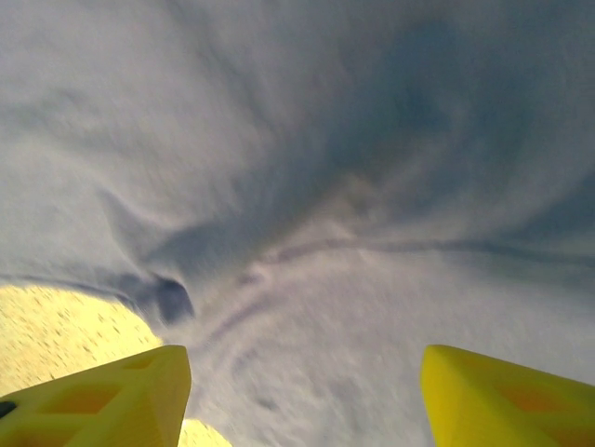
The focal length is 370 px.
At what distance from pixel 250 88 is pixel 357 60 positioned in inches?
1.44

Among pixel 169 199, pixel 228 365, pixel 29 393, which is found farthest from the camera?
pixel 228 365

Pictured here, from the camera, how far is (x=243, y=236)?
0.144m

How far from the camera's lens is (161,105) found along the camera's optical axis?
136 millimetres

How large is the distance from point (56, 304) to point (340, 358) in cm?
17.5

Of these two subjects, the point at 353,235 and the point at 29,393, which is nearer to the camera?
the point at 29,393

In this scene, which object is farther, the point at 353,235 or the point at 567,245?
the point at 353,235

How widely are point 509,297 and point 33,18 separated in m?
0.204

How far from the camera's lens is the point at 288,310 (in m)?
0.149

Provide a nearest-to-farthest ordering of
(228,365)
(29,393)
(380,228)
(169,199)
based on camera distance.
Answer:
(29,393) → (380,228) → (169,199) → (228,365)

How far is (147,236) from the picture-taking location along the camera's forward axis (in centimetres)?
16.3

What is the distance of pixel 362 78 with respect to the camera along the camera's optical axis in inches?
4.23

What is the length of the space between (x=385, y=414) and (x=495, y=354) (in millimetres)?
53

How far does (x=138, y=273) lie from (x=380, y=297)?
114 millimetres

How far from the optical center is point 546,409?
2.67 inches

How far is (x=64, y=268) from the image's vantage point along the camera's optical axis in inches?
7.69

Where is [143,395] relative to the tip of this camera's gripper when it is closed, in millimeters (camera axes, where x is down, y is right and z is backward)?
(-3, -31, 24)

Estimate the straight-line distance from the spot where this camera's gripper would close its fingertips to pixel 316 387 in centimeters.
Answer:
7.4

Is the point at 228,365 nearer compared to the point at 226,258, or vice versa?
the point at 226,258

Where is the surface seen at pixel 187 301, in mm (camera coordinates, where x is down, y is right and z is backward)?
(34, -52, -169)

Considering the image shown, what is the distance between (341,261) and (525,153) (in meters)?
0.066

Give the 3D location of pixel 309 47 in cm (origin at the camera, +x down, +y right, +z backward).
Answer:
(-5.4, 0.3, -11.0)

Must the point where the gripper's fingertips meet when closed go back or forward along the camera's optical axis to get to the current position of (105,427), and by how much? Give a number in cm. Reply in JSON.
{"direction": "back", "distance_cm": 3.6}

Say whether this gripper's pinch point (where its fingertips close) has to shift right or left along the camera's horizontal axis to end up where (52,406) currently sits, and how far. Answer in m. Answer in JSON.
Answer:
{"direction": "left", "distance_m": 0.046}

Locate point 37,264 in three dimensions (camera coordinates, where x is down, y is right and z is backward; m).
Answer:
(0.021, -0.148, -0.205)

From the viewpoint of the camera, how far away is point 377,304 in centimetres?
13.2

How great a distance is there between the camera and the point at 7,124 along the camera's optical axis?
171 millimetres
